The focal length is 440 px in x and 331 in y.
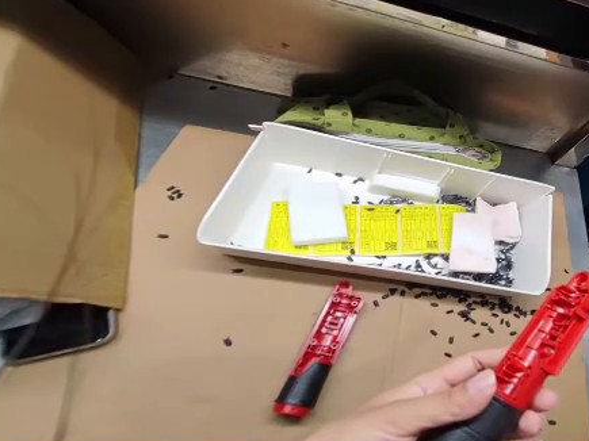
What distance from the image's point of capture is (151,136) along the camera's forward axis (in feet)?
2.172

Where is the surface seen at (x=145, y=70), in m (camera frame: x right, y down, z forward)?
(-0.191, -0.274, 0.713)

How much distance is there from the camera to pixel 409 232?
22.33 inches

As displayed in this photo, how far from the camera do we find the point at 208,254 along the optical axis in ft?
1.906

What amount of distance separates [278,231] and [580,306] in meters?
0.397

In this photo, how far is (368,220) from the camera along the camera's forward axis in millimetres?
582

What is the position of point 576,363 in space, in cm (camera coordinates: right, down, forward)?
(32.5, 24.0, 48.4)

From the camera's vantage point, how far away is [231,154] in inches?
25.65

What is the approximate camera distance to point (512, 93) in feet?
1.902

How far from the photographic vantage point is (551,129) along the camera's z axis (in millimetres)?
609

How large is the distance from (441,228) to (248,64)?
0.401 meters

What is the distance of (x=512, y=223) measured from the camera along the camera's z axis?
1.782 ft

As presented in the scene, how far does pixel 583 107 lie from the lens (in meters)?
0.562

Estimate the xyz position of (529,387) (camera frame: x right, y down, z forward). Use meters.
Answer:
(0.114, 0.117, 0.216)

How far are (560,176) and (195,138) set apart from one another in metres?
0.538
